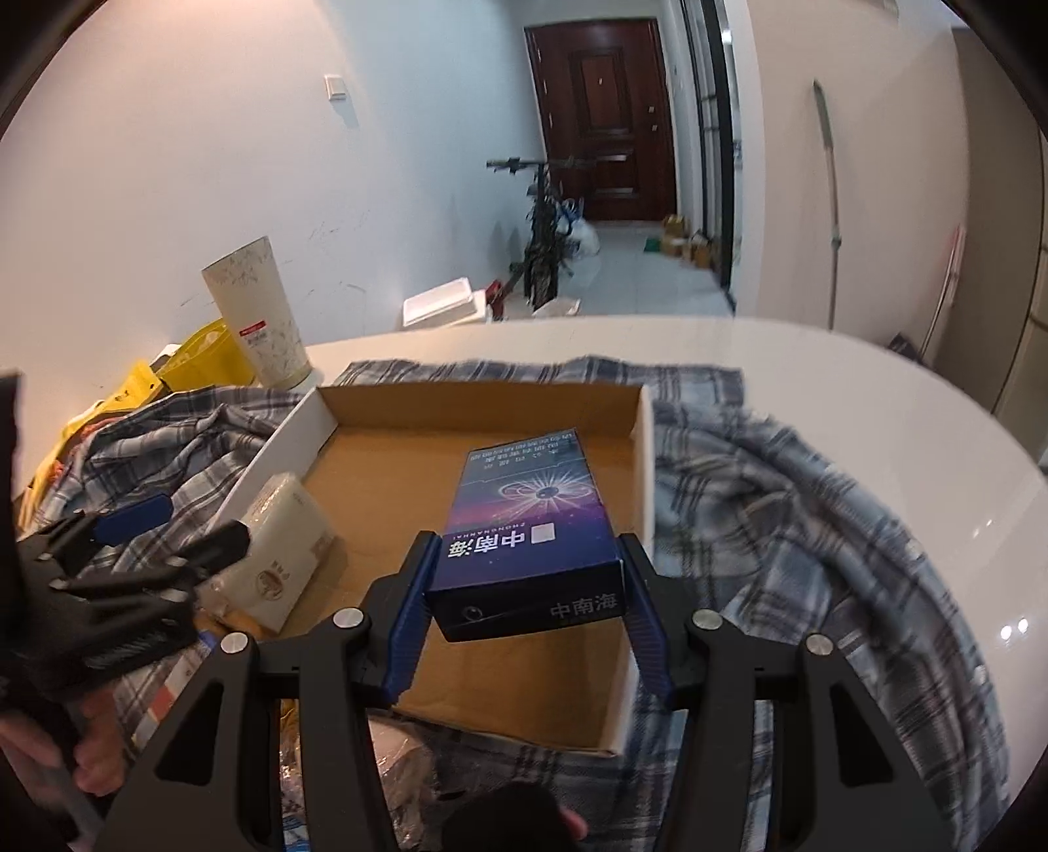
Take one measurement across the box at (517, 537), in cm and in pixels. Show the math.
Physical size ≈ 4.5 cm
Edges: (441, 552), (607, 520)
Size in pixels = √((607 - 441)² + (552 - 520)²) = 169 px
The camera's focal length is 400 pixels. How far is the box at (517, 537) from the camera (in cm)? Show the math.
Distance = focal length × physical size / size in pixels = 400 × 4.5 / 169 = 10.7 cm
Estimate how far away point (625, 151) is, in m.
2.919
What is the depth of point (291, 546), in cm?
18.6
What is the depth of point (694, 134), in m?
2.064
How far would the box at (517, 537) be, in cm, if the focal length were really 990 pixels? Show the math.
Distance = focal length × physical size / size in pixels = 990 × 4.5 / 169 = 26.4 cm
